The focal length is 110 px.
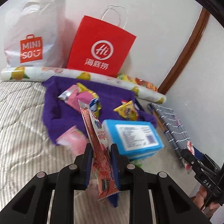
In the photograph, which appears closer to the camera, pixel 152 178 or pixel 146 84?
pixel 152 178

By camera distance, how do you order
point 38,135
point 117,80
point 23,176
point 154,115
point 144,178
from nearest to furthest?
point 144,178
point 23,176
point 38,135
point 117,80
point 154,115

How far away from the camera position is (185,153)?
6.58 inches

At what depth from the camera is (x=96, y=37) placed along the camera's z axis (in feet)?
1.04

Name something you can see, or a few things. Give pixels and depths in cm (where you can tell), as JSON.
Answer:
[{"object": "bed", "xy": [5, 123]}, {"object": "long snack stick packet", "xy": [98, 146], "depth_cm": 10.7}]

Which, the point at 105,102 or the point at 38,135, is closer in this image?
the point at 38,135

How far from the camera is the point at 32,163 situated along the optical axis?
0.449ft

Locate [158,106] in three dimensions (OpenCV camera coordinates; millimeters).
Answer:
(246, -30, 517)

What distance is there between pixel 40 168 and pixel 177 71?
0.91 meters

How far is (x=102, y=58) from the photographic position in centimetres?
38.9

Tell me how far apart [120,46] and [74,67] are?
203 millimetres

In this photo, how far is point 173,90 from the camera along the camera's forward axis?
70.9cm

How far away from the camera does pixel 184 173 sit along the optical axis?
0.964ft

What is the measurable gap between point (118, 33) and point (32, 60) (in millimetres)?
324

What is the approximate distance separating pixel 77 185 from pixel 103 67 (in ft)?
1.43

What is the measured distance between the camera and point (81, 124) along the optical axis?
0.716 feet

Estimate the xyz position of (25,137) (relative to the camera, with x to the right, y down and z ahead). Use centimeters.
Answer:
(-18.2, 5.0, 16.2)

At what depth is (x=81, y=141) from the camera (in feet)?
0.64
